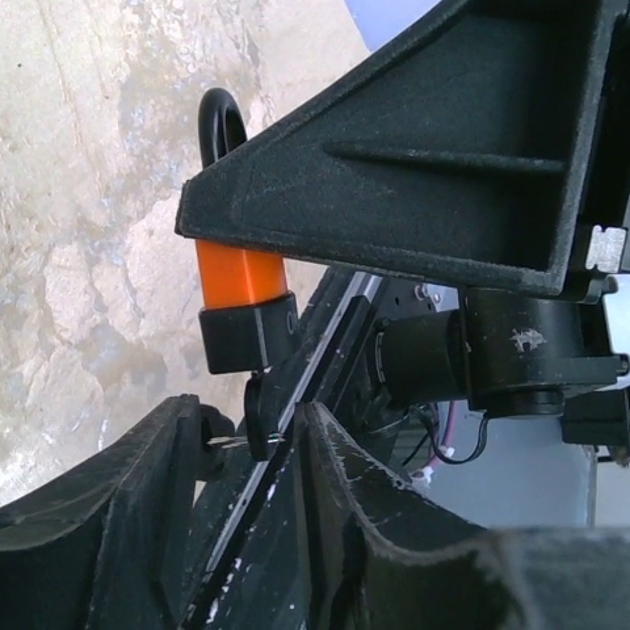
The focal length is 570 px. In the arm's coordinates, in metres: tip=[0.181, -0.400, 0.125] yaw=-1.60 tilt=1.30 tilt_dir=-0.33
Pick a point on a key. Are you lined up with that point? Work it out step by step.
Key: pixel (261, 414)
Where the gripper would land, going straight down: (37, 444)
Offset right in the picture ≈ -0.006 m (measured in the arm's xy plane; from this camera angle, the point appears right of the landing spot)
Offset up in the picture ≈ -0.002 m
Picture right, in the arm's axes = (cos(yaw), sin(yaw)) = (cos(-1.60), sin(-1.60)) = (-0.029, -1.000)
Picture up, in the arm's axes = (-sin(yaw), cos(yaw)) = (1.000, -0.029)
Move = offset right × picture right + offset up × picture up = -0.006 × (-0.029, -1.000) + (-0.002) × (1.000, -0.029) = (-0.002, 0.006) m
Goal = tip + move = (0.181, -0.400) + (-0.002, 0.006) = (0.179, -0.394) m
Length of the move = √((-0.002)² + 0.006²) = 0.006 m
Lined up (within 0.02 m)? 0.006 < 0.02, so yes
